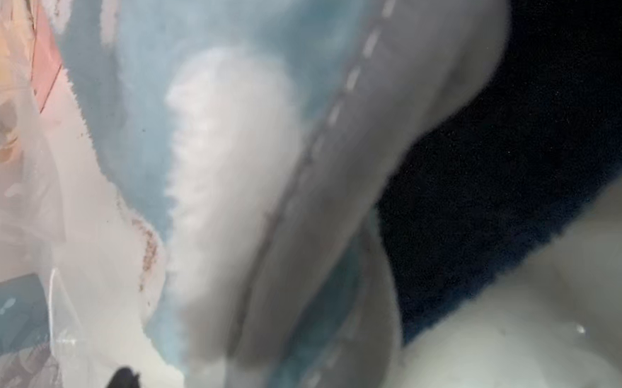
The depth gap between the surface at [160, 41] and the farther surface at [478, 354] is 6.3 cm.
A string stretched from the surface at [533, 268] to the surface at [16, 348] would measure 66.9 cm.
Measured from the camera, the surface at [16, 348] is 59.1 cm away.
